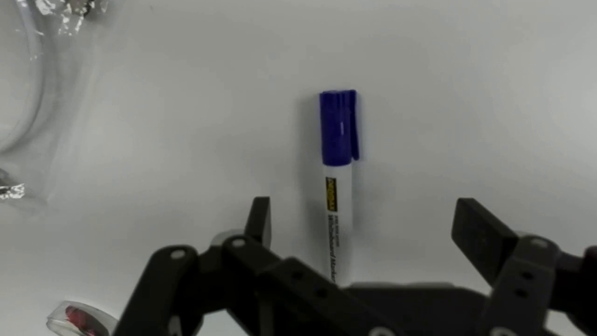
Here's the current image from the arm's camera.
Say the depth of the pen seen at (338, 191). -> Looks like 0.184 metres.
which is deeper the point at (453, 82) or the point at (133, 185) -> The point at (133, 185) is more distant.
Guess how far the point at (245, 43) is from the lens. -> It's about 0.176 metres away.
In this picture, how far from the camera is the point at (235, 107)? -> I'd say 0.187 metres.
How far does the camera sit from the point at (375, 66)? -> Close to 0.174 metres.
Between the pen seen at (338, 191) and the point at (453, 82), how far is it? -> Approximately 0.081 metres.
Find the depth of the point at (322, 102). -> 0.172 metres or so.
